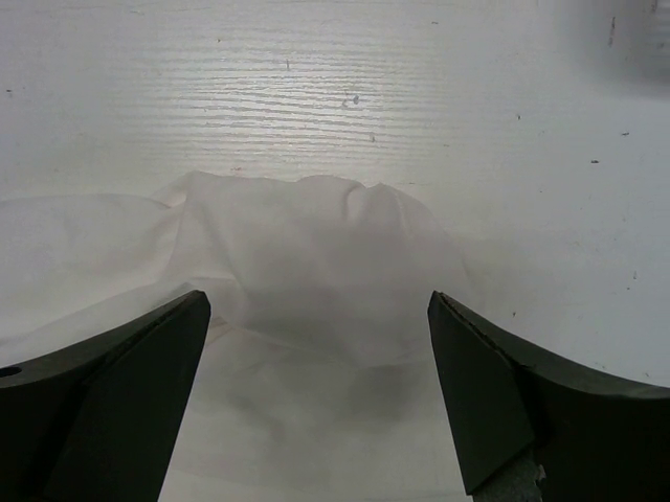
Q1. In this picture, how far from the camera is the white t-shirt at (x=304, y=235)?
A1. 23.1 centimeters

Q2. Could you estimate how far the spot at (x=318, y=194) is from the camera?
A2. 22.7 centimeters

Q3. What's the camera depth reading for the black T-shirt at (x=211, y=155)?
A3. I can't spot any black T-shirt.

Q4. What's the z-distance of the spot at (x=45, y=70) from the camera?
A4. 21.3 centimeters

